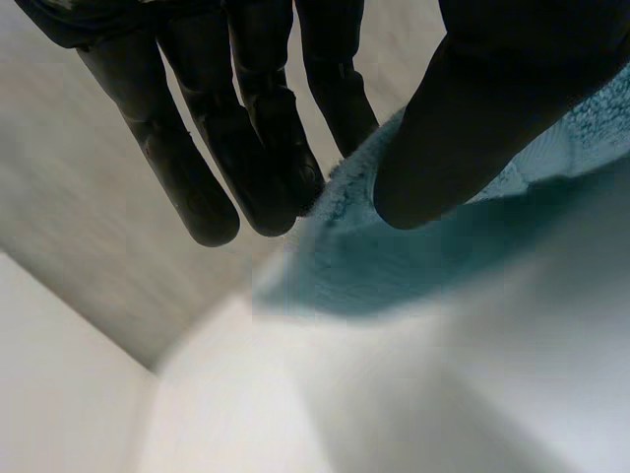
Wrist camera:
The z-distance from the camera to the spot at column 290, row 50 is 599 millimeters.
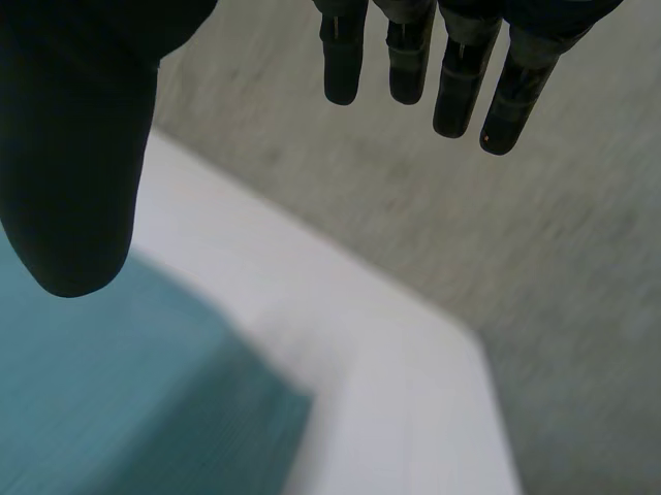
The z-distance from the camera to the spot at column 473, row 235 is 635 millimeters.
